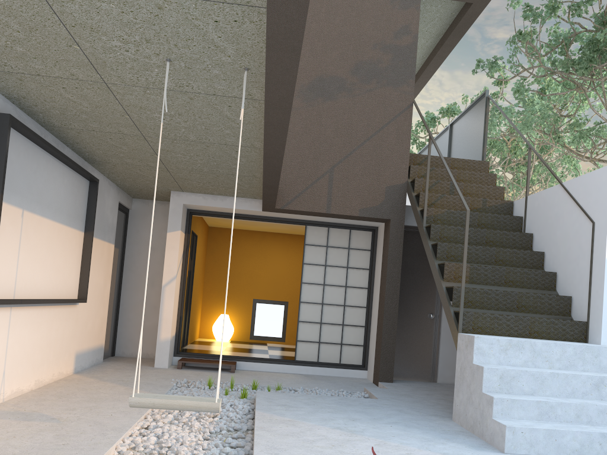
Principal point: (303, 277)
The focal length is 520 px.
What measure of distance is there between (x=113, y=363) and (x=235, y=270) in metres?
3.60

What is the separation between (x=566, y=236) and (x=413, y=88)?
2.74 metres

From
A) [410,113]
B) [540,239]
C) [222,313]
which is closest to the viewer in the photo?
[540,239]

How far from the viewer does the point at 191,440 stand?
11.3ft

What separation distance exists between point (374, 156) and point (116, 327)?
4.10 metres

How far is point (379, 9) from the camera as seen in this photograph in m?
6.49

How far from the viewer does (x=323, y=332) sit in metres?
7.05

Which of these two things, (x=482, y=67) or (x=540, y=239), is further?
(x=482, y=67)

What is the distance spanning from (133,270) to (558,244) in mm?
5285

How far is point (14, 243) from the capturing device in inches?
154

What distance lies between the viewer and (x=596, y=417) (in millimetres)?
3711

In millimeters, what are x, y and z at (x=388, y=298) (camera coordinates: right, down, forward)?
(1032, 267, 6352)

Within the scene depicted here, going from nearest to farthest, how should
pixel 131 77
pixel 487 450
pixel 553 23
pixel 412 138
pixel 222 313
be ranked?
pixel 131 77
pixel 487 450
pixel 222 313
pixel 412 138
pixel 553 23

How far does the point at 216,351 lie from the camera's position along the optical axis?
25.0 feet

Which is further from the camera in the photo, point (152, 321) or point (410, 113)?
point (152, 321)

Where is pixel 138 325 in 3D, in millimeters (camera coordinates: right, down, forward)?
(-2270, 669, 7195)

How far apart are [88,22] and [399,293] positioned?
508 centimetres

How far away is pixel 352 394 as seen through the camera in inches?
221

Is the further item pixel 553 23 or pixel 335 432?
pixel 553 23

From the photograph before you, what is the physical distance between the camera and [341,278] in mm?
7106

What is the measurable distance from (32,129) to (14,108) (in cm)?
32

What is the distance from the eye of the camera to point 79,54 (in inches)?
112

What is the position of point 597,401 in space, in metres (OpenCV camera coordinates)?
(2.16, 0.92, 3.85)
